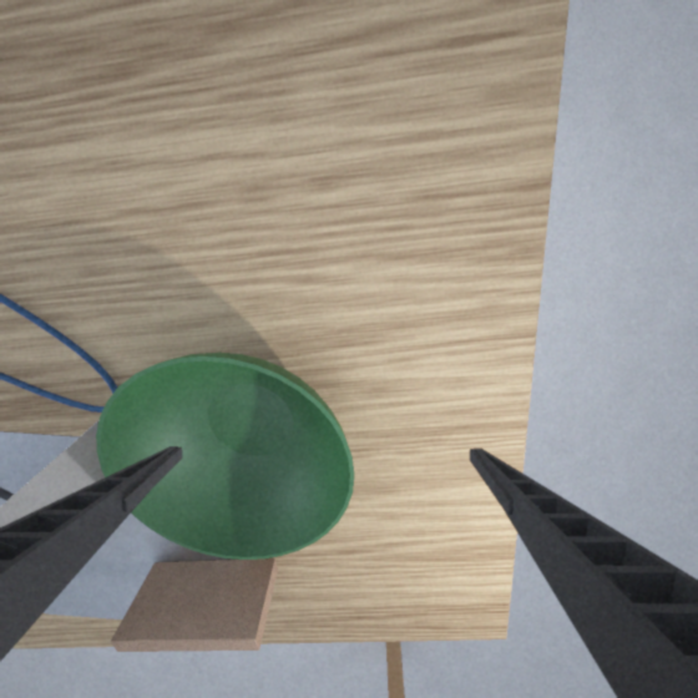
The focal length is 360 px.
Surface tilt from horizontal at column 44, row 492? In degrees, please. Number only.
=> 90
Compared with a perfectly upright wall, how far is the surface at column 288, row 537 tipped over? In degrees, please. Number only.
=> 16
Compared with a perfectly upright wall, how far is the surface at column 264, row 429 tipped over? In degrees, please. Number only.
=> 90
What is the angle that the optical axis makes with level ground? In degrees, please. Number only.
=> 66
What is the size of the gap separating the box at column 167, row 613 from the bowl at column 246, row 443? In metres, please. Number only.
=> 0.083
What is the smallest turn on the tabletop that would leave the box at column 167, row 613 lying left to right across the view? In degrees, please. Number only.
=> 6
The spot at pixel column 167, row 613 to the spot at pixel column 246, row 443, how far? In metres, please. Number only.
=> 0.181
